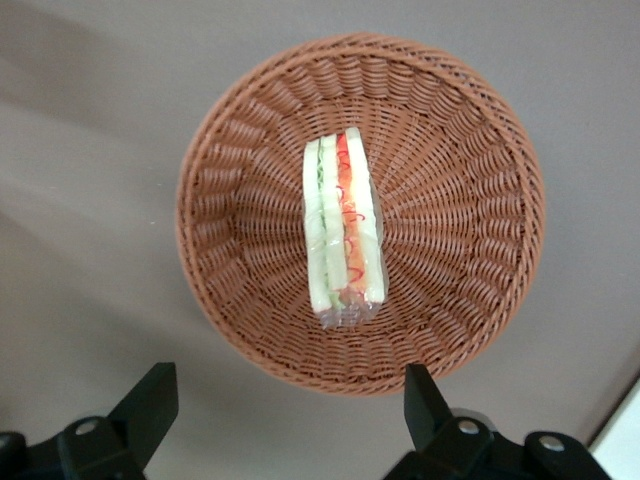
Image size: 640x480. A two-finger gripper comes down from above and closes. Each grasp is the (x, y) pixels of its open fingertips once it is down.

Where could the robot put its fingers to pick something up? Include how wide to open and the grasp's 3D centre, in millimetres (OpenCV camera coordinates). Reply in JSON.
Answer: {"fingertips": [[298, 251], [387, 225]], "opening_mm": 64, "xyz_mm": [13, -5, 268]}

